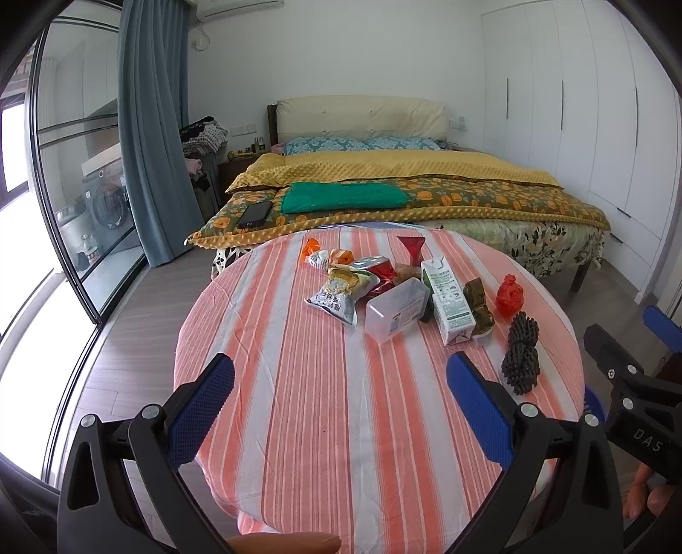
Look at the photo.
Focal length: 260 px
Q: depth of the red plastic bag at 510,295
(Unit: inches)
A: It's 13.9 inches away.
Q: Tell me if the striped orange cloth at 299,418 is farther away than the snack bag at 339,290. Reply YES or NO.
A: NO
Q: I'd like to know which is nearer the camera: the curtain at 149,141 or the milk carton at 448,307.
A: That's the milk carton.
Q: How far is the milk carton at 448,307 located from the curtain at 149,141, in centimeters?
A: Straight line: 181.5 centimeters.
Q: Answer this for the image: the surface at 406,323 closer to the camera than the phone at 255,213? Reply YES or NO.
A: YES
